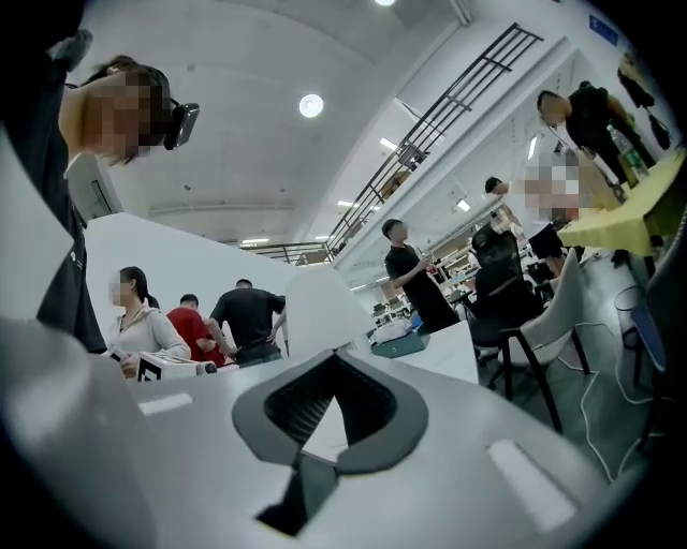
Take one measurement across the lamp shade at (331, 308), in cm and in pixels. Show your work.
True span: about 16.2 cm
Edges: (287, 312), (363, 306)
Span in the image = sqrt((363 - 287)^2 + (312 - 306)^2) = 76 px
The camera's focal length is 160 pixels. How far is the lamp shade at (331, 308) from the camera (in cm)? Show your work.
Depth = focal length * true span / span in the image = 160 * 16.2 / 76 = 34.1 cm
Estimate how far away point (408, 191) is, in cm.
278.9
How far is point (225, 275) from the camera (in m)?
2.02
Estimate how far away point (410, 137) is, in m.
2.66
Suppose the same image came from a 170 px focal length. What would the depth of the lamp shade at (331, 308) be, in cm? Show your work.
Depth = focal length * true span / span in the image = 170 * 16.2 / 76 = 36.2 cm
